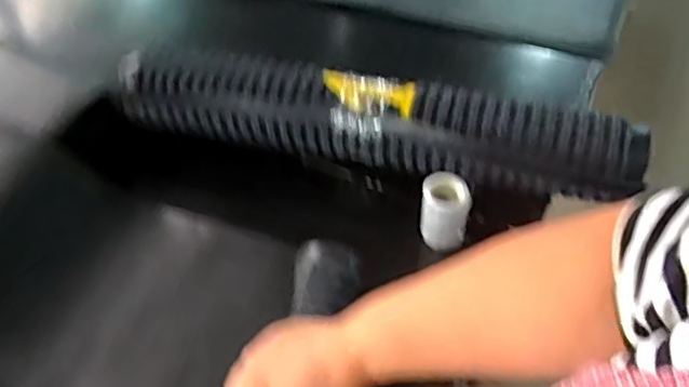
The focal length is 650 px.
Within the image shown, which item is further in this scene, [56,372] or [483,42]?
[483,42]

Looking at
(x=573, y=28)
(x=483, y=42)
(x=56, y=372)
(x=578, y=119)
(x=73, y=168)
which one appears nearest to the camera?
(x=56, y=372)

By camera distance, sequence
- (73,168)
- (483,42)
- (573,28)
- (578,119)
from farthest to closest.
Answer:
(573,28)
(483,42)
(73,168)
(578,119)

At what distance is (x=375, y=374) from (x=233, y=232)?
0.923 feet

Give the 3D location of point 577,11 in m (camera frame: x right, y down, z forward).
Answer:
(0.396, -0.310, 1.103)

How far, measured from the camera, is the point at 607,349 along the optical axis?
0.398 metres

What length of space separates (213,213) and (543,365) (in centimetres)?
41.2

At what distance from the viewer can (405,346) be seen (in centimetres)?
44.9

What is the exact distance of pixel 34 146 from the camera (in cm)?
69.7

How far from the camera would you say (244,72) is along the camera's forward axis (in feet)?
2.446

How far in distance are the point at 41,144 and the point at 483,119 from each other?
476mm

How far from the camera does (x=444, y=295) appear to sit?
44.5cm

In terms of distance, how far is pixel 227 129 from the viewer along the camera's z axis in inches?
29.44

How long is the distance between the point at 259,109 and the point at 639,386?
0.536 meters

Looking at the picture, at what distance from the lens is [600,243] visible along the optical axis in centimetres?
41.2

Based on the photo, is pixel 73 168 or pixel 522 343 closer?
pixel 522 343

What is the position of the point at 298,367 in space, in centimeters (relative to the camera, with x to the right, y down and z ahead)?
(-3.4, 12.8, 47.9)

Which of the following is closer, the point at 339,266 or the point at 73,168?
the point at 339,266

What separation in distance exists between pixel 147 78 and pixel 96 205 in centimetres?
15.9

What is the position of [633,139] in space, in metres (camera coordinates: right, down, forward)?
(0.285, -0.053, 0.640)

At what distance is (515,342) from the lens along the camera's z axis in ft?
1.388

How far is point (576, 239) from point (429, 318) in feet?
0.363

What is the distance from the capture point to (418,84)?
70.9 centimetres
